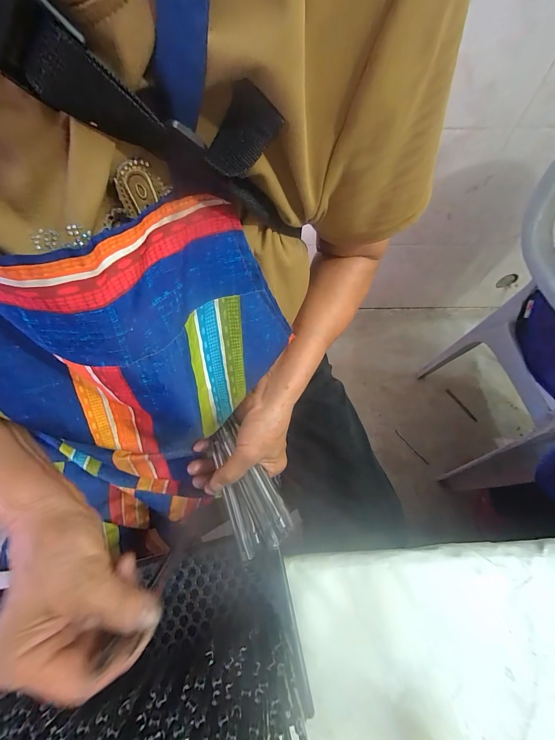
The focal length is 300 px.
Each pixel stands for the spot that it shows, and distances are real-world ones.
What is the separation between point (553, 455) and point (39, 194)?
0.78 meters

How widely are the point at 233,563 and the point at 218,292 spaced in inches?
9.99

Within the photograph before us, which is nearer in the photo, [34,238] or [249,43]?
[249,43]

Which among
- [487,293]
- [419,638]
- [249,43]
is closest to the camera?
[249,43]

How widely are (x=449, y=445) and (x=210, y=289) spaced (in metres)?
1.00

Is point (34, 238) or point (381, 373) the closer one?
point (34, 238)

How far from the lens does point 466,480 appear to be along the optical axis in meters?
0.76

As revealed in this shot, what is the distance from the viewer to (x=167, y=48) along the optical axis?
0.356 feet

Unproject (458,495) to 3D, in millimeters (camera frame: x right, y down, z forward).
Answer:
(535, 371, 878)

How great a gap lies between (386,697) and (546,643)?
181mm

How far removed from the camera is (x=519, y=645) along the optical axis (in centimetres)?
32.1

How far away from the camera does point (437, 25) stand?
0.472 ft

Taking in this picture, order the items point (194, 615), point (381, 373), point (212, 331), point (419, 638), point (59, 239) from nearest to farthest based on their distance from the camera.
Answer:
point (59, 239), point (212, 331), point (194, 615), point (419, 638), point (381, 373)

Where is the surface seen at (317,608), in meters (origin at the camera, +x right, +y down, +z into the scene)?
(0.046, 0.269, 0.336)

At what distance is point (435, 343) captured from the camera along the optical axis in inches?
47.35

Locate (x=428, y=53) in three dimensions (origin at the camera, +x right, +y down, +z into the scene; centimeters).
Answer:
(7.7, -16.1, 15.1)

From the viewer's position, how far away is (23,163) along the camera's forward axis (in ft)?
0.41

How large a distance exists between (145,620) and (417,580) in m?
0.31

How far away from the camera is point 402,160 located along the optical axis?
0.20 metres

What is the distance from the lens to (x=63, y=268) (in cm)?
11.9

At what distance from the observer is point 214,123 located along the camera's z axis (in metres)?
0.15

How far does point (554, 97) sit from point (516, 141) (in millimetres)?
87

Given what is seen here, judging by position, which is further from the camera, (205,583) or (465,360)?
(465,360)
